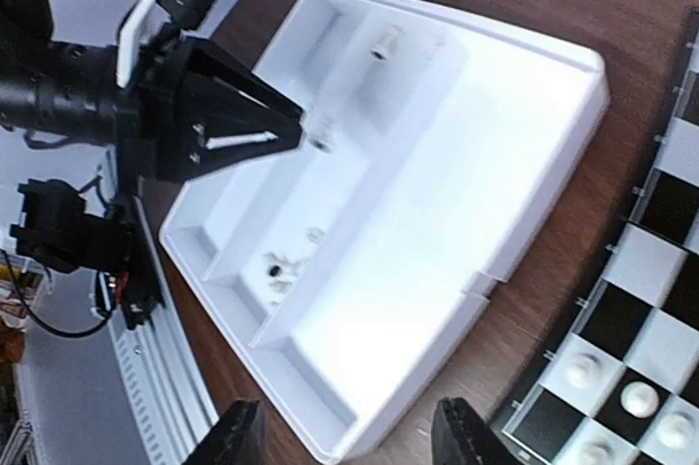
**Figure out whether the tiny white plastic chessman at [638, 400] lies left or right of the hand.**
right

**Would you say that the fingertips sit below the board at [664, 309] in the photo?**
Yes.

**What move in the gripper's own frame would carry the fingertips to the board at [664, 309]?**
It's 0.155 m right, 0.041 m down and 0.073 m forward.

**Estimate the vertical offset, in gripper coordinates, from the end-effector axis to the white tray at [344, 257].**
The gripper should go 0.090 m down.

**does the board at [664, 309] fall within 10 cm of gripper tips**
no

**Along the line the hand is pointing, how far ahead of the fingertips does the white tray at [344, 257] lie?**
0.205 m along the approach axis.

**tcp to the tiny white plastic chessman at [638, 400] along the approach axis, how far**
0.047 m forward.

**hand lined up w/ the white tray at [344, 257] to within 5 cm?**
no

